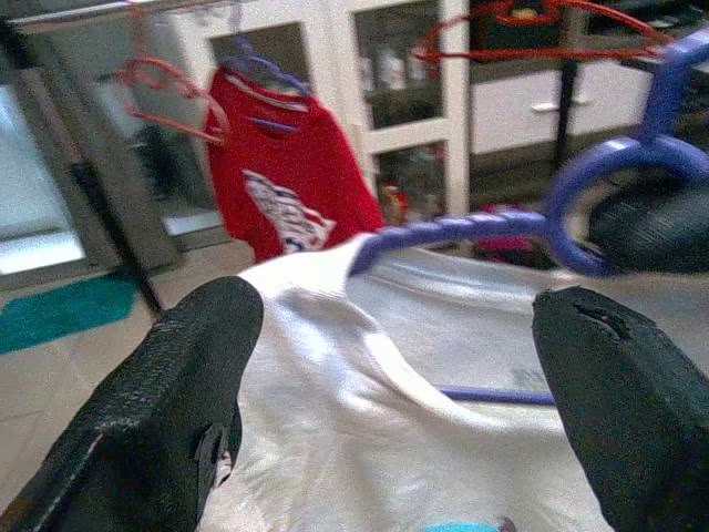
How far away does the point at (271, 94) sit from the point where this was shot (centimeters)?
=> 56.7
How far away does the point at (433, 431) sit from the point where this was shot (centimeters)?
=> 20.4
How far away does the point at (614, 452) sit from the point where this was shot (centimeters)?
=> 7.3
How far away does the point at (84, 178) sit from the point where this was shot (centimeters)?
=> 59.3
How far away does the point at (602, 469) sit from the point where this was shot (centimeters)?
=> 7.7
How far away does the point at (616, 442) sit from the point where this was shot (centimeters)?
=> 7.3
